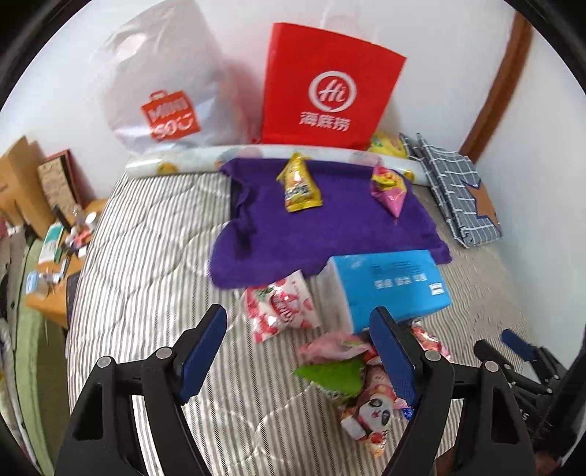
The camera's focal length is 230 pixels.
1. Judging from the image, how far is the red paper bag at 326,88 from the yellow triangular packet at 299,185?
19.6 centimetres.
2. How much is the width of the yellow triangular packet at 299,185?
4.7 centimetres.
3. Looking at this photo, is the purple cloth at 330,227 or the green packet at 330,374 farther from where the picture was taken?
The purple cloth.
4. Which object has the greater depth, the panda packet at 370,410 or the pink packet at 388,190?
The pink packet.
